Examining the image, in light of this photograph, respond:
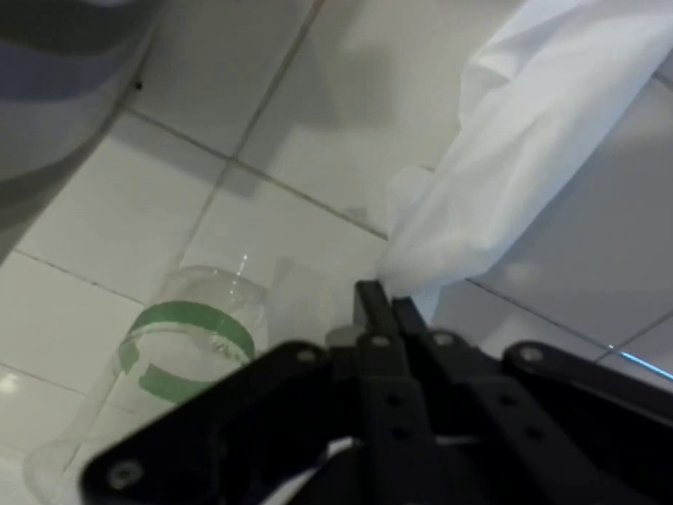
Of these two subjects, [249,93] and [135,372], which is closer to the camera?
[249,93]

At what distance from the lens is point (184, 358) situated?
24.2cm

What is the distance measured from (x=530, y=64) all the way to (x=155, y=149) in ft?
0.488

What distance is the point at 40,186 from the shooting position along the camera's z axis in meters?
0.133

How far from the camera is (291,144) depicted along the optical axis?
0.732 ft

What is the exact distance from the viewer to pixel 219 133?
22.0 centimetres

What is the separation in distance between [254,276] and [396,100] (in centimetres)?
11.4

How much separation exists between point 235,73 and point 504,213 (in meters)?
0.112

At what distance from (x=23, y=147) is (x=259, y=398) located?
72 millimetres

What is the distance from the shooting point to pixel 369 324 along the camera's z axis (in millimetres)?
144

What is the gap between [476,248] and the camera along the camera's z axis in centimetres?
17.4

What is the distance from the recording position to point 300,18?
191 millimetres

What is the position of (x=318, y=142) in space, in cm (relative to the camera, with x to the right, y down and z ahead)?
(-0.8, -4.6, 22.2)

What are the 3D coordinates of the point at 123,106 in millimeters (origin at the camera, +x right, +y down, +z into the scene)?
(-87, -60, 213)

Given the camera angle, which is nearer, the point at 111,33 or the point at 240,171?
the point at 111,33

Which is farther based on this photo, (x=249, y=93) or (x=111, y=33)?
(x=249, y=93)

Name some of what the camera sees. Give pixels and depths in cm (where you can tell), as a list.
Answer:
- white tissue (518, 151): 17.4 cm
- clear cup (193, 320)

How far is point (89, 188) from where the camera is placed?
23.8 centimetres
